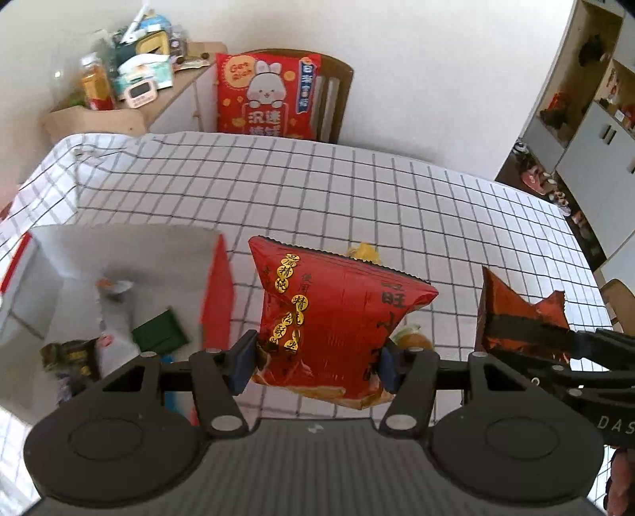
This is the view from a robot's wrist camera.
Operator: Where along the depth axis is the spot at pixel x=210, y=336, counting from the camera? I need it in metres.
Robot: 0.235 meters
Operator: I need the actual distance from the spot at pixel x=102, y=149 to the spot at pixel x=97, y=376, not the on-screen one. I need it in metres.
Robot: 0.489 meters
Operator: what is the distance from camera to the spot at pixel x=216, y=85 minus the distance to the spot at pixel x=97, y=376
I need it in metres.
Robot: 0.602 meters
Operator: closest to cam between the spot at pixel x=102, y=149 and the spot at pixel x=408, y=115?
Robot: the spot at pixel x=102, y=149
Operator: How long would a straight line from the spot at pixel x=355, y=364 to the spot at pixel x=408, y=115 be? I need it in metres.
Robot: 1.187 meters
Operator: From the camera, how far is the spot at pixel x=355, y=364? I need it in metres.
Robot: 0.120 meters
